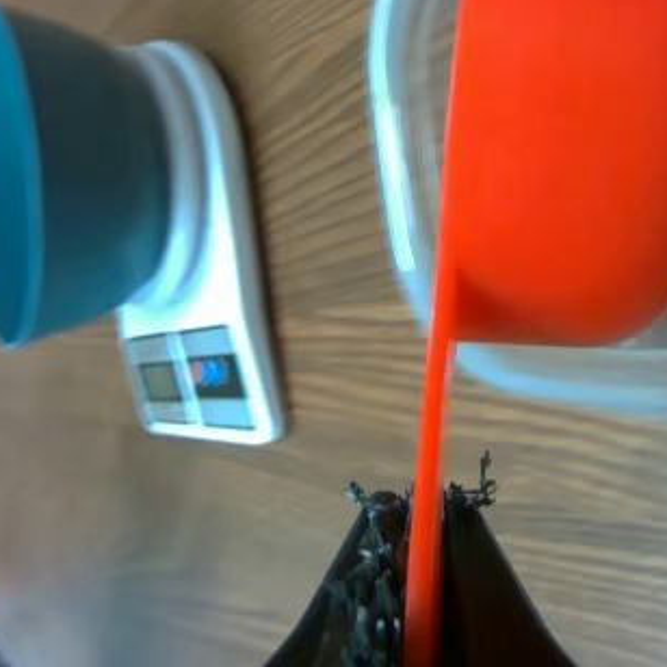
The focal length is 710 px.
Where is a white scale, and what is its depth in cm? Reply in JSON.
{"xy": [191, 321], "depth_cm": 37.2}
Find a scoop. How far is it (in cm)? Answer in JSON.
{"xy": [609, 42], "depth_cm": 8.5}
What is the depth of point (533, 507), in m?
0.243
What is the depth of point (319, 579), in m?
0.345
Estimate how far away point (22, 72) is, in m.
0.279
